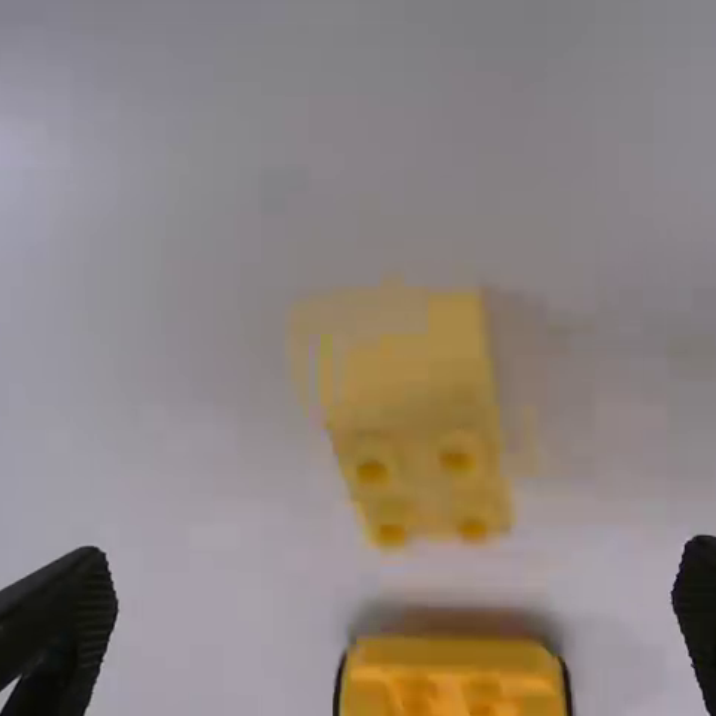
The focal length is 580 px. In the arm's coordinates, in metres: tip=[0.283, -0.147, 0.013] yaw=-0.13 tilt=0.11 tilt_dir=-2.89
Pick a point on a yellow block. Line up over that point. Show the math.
Yellow block: pixel (416, 418)
Where the gripper would land: (407, 489)
Gap right in the picture ≈ 0.002 m
Gap up in the picture ≈ 0.016 m
Picture right, in the arm's axes = (cos(yaw), sin(yaw)) = (cos(-0.13), sin(-0.13)) = (0.992, -0.130)
Picture up, in the arm's axes = (-sin(yaw), cos(yaw)) = (0.130, 0.992)
Move = gap right × picture right + gap up × picture up = 0.002 × (0.992, -0.130) + 0.016 × (0.130, 0.992) = (0.004, 0.016) m
New position = tip + move = (0.283, -0.147) + (0.004, 0.016) = (0.287, -0.131) m
Length of the move = √(0.004² + 0.016²) = 0.016 m
Already lined up (within 0.02 m)? 0.016 < 0.02, so yes
